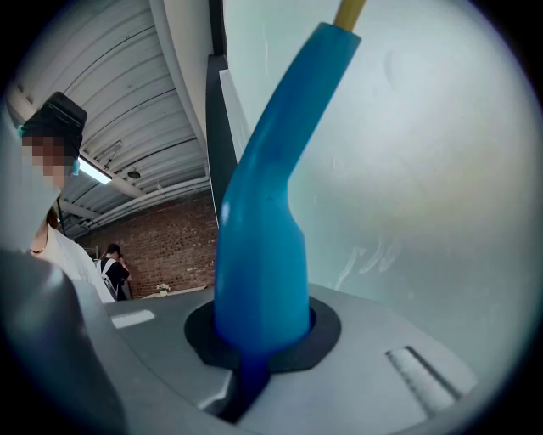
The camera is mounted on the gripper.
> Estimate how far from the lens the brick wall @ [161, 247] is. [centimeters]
195.1 cm
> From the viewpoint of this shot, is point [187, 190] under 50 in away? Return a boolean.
false
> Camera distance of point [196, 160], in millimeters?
1963 mm
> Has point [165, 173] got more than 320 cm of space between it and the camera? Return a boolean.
false
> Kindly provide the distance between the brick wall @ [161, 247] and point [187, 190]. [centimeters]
120.8 cm
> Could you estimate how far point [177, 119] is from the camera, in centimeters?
115.7 cm
